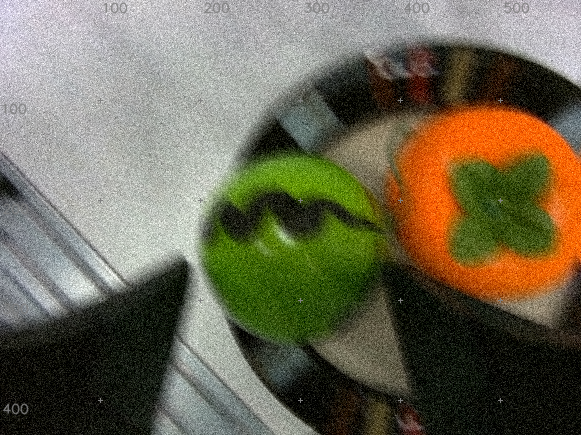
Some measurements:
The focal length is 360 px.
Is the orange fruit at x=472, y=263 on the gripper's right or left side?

right

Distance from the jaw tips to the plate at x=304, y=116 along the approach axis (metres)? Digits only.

0.086

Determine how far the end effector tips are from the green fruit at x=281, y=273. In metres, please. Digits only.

0.028

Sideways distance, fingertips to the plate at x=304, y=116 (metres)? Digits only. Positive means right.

0.009

